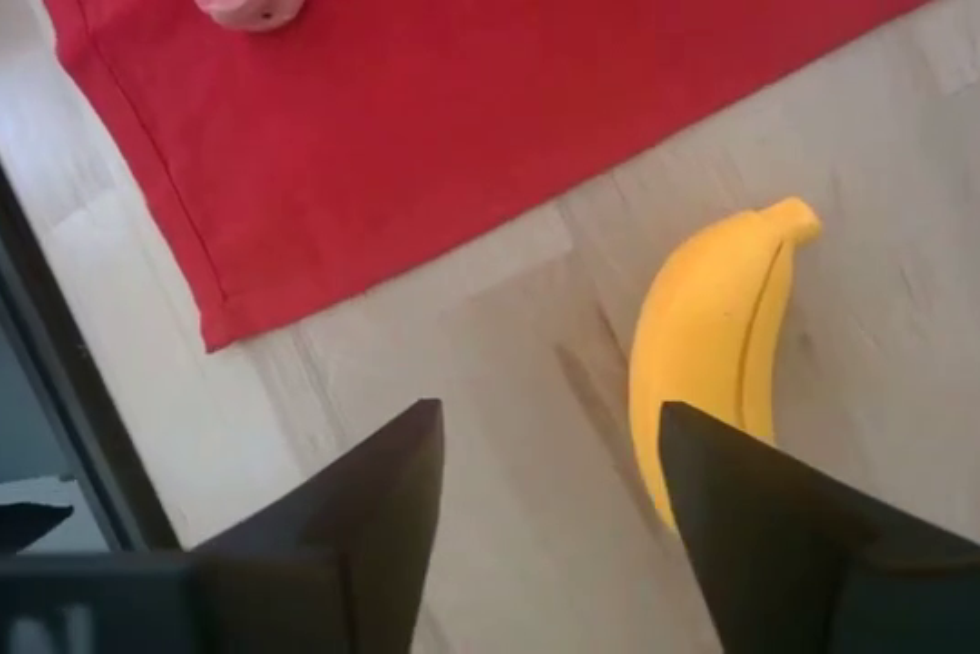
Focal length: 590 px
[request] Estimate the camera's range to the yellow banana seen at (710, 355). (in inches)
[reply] 5.3
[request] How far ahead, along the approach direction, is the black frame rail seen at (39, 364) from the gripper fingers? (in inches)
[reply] 4.6
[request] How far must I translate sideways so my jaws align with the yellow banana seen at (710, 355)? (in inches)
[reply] 1.4 right
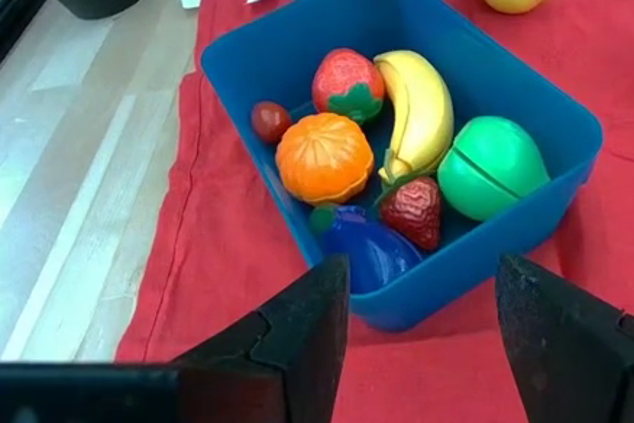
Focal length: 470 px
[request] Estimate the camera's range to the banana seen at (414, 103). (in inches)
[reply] 10.1
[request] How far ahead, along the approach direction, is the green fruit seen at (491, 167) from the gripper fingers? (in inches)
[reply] 4.0
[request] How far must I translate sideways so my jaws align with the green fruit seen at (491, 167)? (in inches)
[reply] 1.5 right
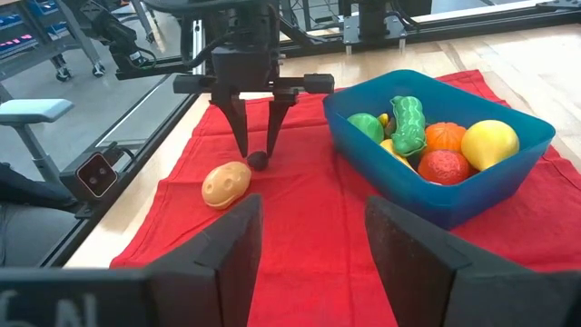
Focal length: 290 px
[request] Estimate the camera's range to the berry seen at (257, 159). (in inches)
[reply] 14.3
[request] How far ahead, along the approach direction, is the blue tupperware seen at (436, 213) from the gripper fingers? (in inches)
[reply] 4.4
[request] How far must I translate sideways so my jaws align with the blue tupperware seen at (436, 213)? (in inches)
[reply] 4.3 right
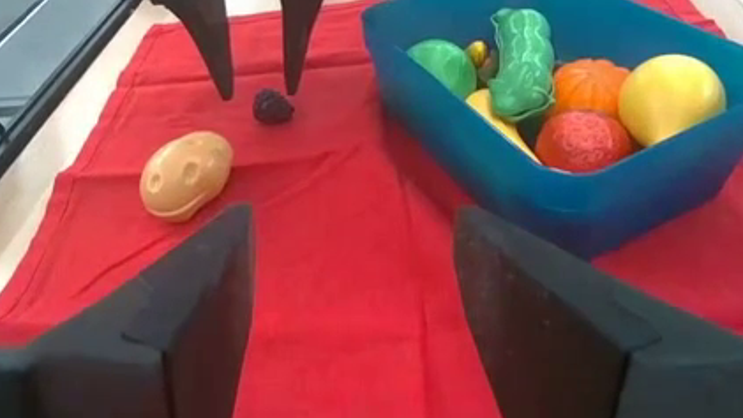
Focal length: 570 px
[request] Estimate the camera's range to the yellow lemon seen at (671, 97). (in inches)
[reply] 10.1
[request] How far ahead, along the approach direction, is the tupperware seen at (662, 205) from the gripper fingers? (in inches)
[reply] 5.2
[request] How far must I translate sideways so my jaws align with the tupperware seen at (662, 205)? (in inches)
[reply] 5.8 right
